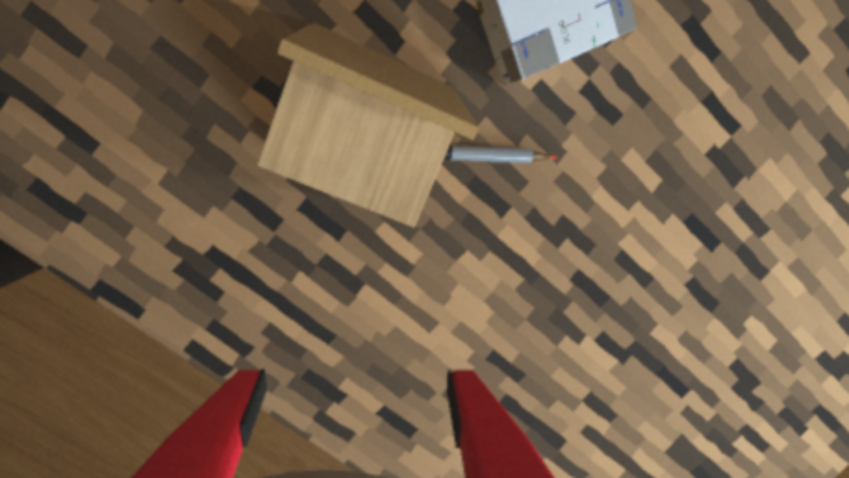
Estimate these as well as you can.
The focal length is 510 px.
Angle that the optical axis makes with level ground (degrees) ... 75
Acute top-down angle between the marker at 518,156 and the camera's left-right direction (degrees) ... 4
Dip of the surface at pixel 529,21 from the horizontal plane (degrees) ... 0
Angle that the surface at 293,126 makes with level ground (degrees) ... 0
